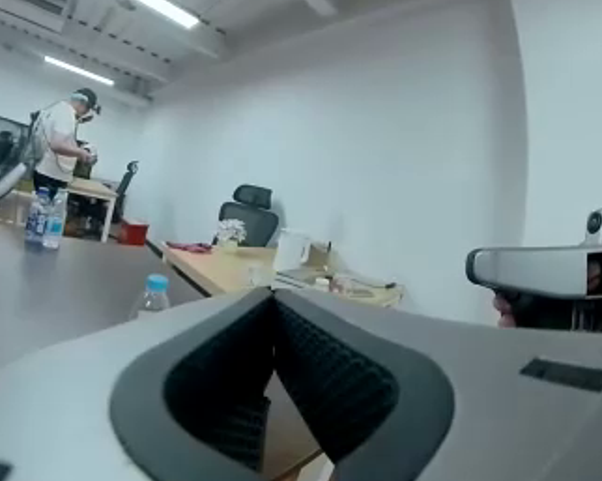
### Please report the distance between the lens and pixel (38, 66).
284.6 centimetres

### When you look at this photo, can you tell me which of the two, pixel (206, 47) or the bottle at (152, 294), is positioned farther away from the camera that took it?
Pixel (206, 47)

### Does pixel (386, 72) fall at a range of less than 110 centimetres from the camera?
Nope

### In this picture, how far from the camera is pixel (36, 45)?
265.5 centimetres

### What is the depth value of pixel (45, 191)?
80.8 centimetres

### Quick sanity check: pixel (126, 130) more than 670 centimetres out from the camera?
Nope

